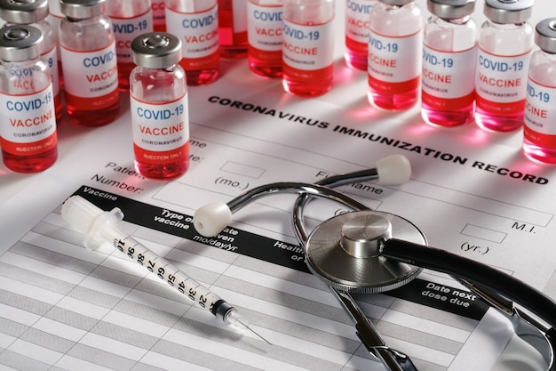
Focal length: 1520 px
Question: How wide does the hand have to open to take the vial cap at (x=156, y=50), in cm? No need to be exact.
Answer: about 2 cm

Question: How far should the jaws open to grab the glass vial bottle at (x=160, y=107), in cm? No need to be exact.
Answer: about 2 cm

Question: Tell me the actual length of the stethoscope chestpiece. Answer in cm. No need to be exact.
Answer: about 4 cm

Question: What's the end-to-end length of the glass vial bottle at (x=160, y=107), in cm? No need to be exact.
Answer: about 6 cm

